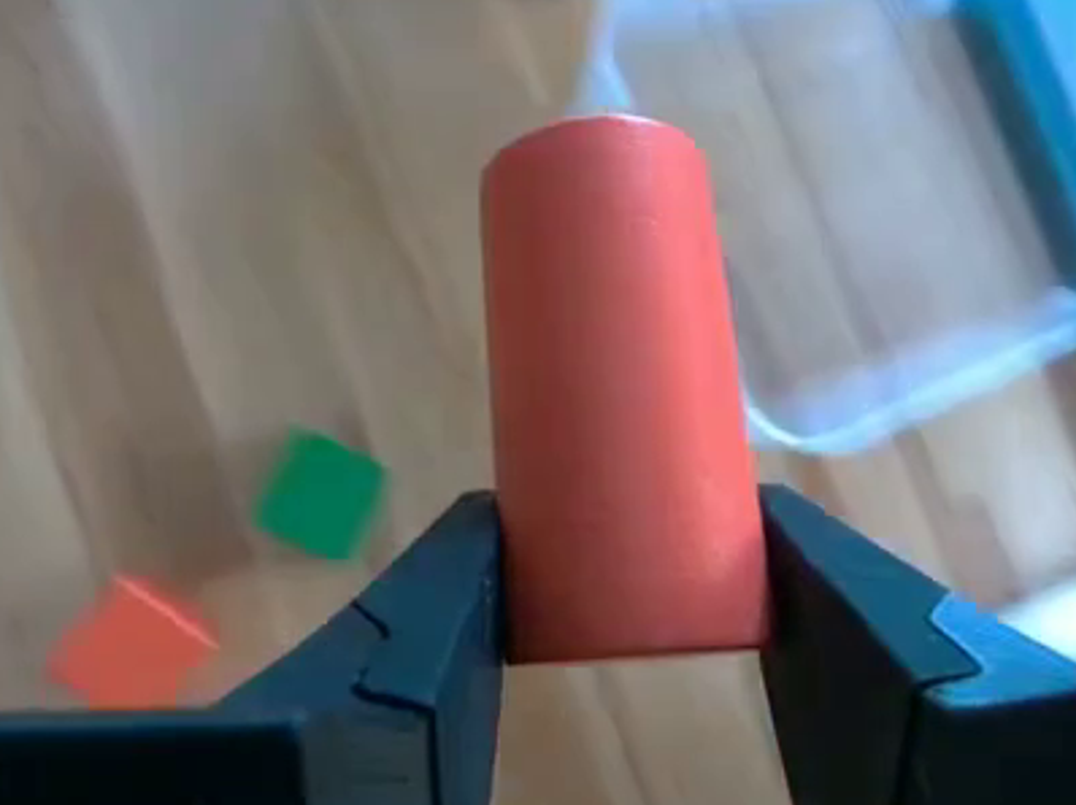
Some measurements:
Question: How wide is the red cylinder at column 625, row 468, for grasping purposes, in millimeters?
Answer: around 28 millimeters

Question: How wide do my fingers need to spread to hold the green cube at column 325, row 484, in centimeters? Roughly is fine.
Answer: around 3 centimeters

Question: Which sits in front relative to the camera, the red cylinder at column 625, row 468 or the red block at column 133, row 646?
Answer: the red cylinder

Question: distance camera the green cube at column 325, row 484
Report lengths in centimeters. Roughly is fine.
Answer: around 24 centimeters

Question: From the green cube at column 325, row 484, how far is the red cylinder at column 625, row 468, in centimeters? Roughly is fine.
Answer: around 17 centimeters

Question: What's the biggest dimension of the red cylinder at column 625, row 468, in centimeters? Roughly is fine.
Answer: around 6 centimeters

